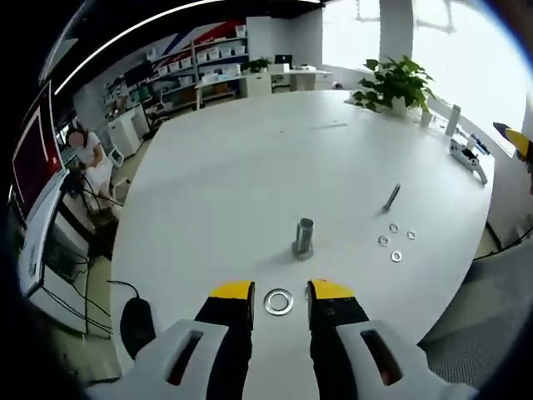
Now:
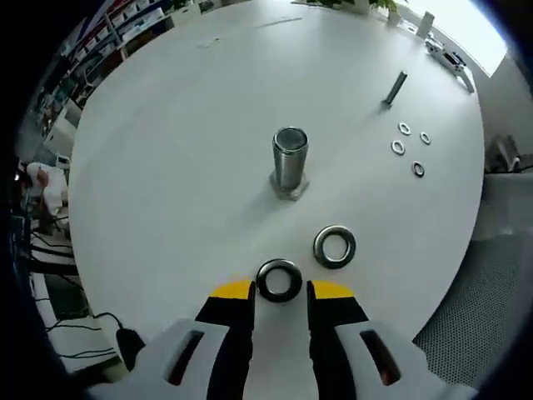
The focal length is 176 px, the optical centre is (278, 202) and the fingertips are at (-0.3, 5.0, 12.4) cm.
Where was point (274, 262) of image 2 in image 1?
[277, 291]
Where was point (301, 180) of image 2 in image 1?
[309, 248]
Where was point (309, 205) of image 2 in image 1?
[310, 265]
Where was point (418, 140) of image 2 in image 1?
[404, 236]
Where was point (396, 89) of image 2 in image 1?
[392, 198]
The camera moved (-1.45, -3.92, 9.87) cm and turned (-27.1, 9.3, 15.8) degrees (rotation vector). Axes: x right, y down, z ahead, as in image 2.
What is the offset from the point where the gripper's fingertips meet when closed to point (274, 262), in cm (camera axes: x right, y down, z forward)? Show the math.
In image 1: (277, 291)
Lens distortion: too large to triangulate
Estimated depth ~ 13.5 cm
Right of the camera ~ -0.4 cm
Down from the camera ~ 4.8 cm
Offset = (right, down, depth) - fingertips = (-0.4, 4.8, 13.5) - (-0.3, 5.0, 12.4) = (-0.1, -0.2, 1.1) cm
Between the fingers? maybe
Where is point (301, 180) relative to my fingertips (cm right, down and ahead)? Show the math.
In image 1: (309, 248)
Lens distortion: too large to triangulate
Estimated depth ~ 13.5 cm
Right of the camera = (x - centre x) * depth / focal length = (301 - 278) * 13.5 / 176 = 1.8 cm
Down from the camera = (y - centre y) * depth / focal length = (180 - 202) * 13.5 / 176 = -1.7 cm
Offset = (right, down, depth) - fingertips = (1.8, -1.7, 13.5) - (-0.3, 5.0, 12.4) = (2.1, -6.7, 1.1) cm
Between the fingers? no
